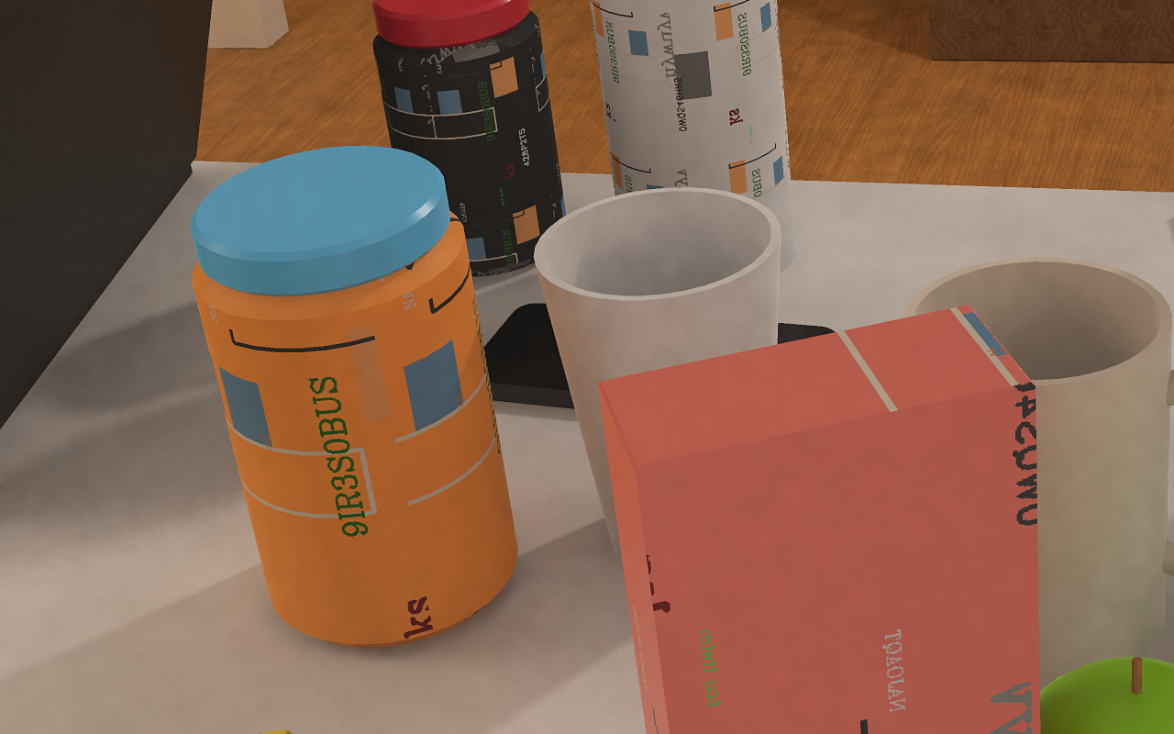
For this image, determine the depth of the jar at (475, 116).
Answer:
34 inches.
Compared with pixel (598, 97), is pixel (322, 547) farther from the camera? Write 1 for yes and 0 for no.
Answer:
0
What's the length of the vector from pixel (591, 445) to the jar at (475, 116)?
Answer:
9 inches.
Would pixel (591, 445) be more than 20 inches from the camera in this shot? Write 1 for yes and 0 for no.
Answer:
1
Need depth of pixel (1122, 427) from the camera.
Answer:
22 inches.
Estimate how far from the lens pixel (387, 552) is.
Answer:
25 inches.
